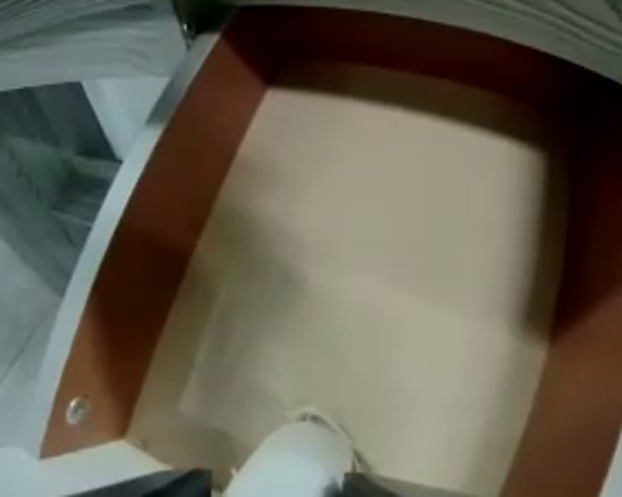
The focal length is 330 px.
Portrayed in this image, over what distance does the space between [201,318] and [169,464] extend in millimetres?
74

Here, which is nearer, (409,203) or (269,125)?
(409,203)

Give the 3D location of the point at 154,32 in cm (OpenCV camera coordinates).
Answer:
(-6.7, -10.1, 13.4)

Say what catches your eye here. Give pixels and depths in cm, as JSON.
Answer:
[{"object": "desk drawer", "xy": [385, 234], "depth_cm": 15.6}]

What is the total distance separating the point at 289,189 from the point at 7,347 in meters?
0.939

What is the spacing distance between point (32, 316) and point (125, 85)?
25.28 inches

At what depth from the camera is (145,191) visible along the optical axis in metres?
0.122

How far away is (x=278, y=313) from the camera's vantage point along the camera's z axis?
0.149 metres

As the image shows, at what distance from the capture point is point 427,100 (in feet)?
0.588

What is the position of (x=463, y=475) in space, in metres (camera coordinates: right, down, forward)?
(0.067, 0.093, 0.116)

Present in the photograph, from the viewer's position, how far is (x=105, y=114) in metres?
0.603

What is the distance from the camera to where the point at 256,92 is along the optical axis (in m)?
0.182

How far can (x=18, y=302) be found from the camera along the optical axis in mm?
660

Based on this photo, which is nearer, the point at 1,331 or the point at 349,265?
the point at 349,265

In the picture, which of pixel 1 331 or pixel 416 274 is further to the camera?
pixel 1 331

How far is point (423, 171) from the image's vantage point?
16.4cm

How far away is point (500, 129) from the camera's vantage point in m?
0.168

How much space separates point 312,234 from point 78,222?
702mm
